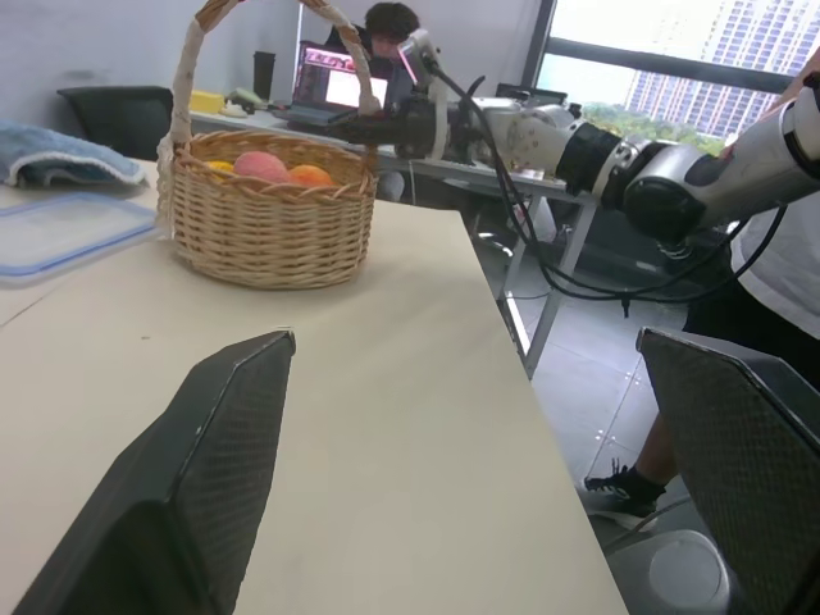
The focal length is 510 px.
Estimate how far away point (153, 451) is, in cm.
6.1
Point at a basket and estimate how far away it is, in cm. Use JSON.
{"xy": [249, 231], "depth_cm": 42.7}
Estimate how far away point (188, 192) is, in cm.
42.8
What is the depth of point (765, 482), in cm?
6.6
